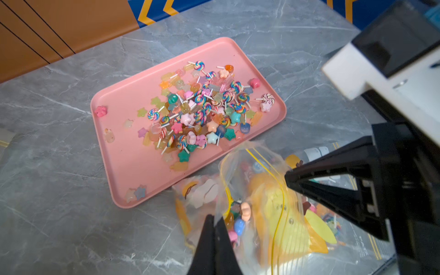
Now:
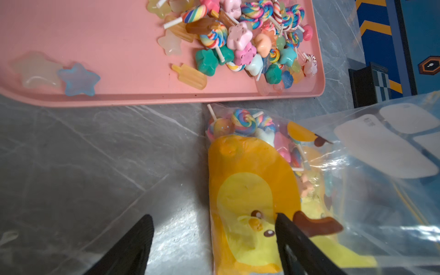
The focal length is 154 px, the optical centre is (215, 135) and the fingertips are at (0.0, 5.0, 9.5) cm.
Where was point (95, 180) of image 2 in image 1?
[153, 229]
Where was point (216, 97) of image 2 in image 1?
[195, 169]
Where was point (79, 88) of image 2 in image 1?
[140, 195]
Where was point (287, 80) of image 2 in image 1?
[243, 129]
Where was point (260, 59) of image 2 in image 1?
[214, 134]
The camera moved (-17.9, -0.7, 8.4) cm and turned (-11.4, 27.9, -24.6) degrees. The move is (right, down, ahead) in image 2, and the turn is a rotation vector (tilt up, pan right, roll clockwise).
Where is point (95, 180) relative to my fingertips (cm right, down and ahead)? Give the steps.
Match in image 1: (153, 229)
Lens distortion: small
With the camera's turn undone = (153, 229) rotated by (11.4, -27.9, 24.6) degrees = (1, 160)
Disparity in x = 1 - 95 = -94 px
Pixels from centre = 1 - 215 = -214 px
Depth = (focal length * move right - pixels from centre * move ahead) / disparity = (154 * (-17.9) - (-214) * 8.4) / (-94) = (-2756.6 - (-1797.6)) / (-94) = -959 / (-94) = 10.2 cm
Right of the camera: about -7.9 cm
Down from the camera: about 2.8 cm
From the fingertips = (right, down, depth) - fingertips = (-7.9, 2.8, 10.2) - (0.0, 5.0, 9.5) = (-7.9, -2.2, 0.7) cm
Between the fingers? no
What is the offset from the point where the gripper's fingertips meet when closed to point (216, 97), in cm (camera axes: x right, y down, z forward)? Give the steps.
Match in image 1: (195, 169)
Lens distortion: small
With the camera's turn undone = (195, 169) rotated by (11.4, -27.9, 24.6) degrees = (100, 110)
Disparity in x = 100 - 216 = -116 px
Pixels from centre = 100 - 215 = -115 px
Depth = (focal length * move right - pixels from centre * move ahead) / disparity = (154 * (-17.9) - (-115) * 8.4) / (-116) = (-2756.6 - (-966)) / (-116) = -1790.6 / (-116) = 15.4 cm
Right of the camera: about 0.1 cm
Down from the camera: about -3.5 cm
From the fingertips = (right, down, depth) - fingertips = (0.1, -3.5, 15.4) - (0.0, 5.0, 9.5) = (0.1, -8.5, 5.9) cm
Between the fingers? no
